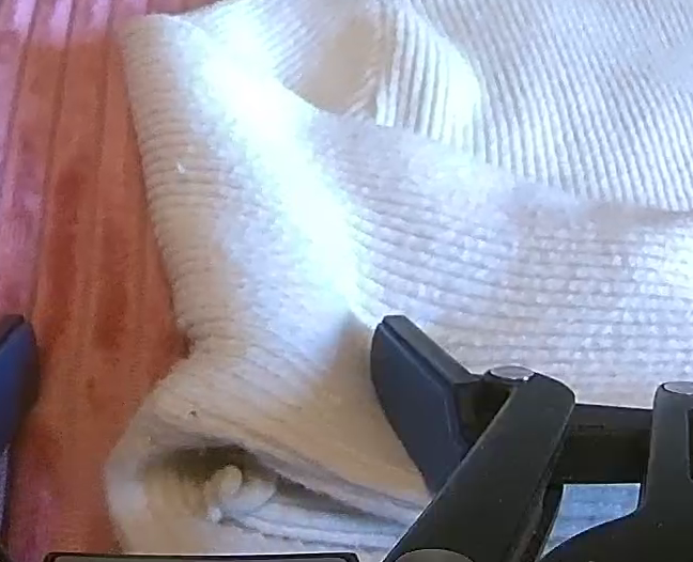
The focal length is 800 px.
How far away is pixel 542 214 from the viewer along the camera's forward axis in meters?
0.18

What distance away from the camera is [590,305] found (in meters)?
0.16

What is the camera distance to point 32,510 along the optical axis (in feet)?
0.42

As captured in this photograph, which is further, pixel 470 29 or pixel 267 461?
pixel 470 29

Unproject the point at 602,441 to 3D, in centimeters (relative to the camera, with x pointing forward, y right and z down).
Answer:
(9.8, 3.3, 2.1)

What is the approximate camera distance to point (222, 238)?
0.15 metres

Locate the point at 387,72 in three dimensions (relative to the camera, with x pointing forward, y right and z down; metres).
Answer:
(0.215, 0.012, -0.056)

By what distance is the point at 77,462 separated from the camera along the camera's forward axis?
137 millimetres

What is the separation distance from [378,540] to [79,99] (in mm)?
142

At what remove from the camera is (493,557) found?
0.234 feet

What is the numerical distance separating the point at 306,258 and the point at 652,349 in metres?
0.07

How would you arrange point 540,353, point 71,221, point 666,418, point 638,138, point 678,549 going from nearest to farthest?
point 678,549 < point 666,418 < point 540,353 < point 71,221 < point 638,138

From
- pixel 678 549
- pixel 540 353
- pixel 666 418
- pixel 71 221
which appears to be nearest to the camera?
pixel 678 549

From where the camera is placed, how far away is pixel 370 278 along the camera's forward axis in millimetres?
153

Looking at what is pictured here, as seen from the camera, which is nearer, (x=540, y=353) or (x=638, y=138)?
(x=540, y=353)

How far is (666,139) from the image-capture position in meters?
0.23

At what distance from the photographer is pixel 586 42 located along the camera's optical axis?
0.25m

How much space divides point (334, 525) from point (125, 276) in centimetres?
7.5

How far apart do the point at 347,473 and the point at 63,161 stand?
0.11 m

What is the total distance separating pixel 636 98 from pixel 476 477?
18.5cm

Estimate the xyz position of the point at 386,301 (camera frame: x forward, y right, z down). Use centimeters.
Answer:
(15.1, 0.8, 0.4)

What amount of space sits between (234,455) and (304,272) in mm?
37

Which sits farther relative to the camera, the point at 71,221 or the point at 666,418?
the point at 71,221
